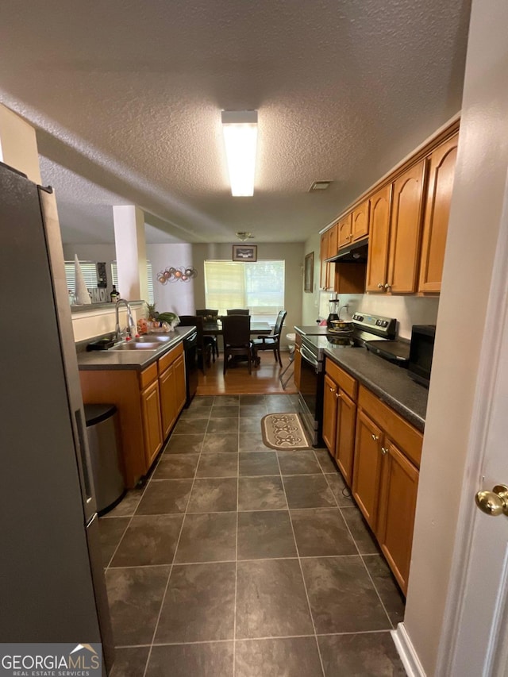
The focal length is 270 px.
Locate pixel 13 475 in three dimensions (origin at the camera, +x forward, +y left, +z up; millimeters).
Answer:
(659, 591, -338)

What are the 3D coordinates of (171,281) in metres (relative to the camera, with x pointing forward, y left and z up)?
(5.77, 1.77, 1.23)

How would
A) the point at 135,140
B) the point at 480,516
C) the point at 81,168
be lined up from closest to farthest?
the point at 480,516 → the point at 135,140 → the point at 81,168

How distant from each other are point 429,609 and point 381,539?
18.5 inches

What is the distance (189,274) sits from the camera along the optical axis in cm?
568

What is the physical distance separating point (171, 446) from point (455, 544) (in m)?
2.23

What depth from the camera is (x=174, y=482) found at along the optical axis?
6.64 feet

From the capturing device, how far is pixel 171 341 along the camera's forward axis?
8.66 feet

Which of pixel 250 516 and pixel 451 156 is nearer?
pixel 451 156

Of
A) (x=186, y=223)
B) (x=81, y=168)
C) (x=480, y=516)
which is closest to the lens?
(x=480, y=516)

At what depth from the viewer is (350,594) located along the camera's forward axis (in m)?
1.26

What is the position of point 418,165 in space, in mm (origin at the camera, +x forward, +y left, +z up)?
(1605, -989, 1039)

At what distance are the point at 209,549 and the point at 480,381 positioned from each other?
157 centimetres

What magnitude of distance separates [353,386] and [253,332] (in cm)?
329

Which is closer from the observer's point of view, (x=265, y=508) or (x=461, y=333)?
(x=461, y=333)

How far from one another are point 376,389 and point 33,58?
206 centimetres

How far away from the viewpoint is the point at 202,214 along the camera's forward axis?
3.38 meters

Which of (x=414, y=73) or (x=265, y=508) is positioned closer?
(x=414, y=73)

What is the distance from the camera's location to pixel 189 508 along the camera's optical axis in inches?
70.1

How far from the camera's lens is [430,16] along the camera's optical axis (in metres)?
0.88

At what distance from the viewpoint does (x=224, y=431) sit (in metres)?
2.76

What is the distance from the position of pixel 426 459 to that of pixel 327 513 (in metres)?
1.08

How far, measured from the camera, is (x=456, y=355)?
2.58ft
